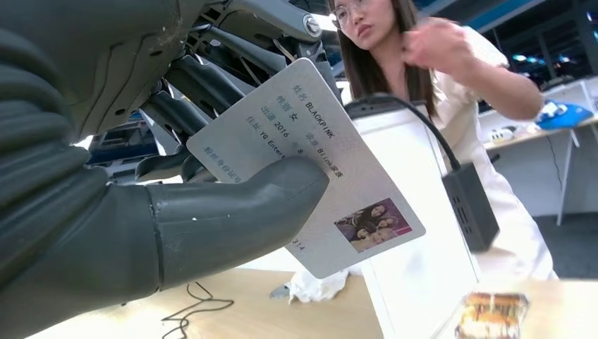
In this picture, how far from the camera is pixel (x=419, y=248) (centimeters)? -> Estimated at 35.4 cm.
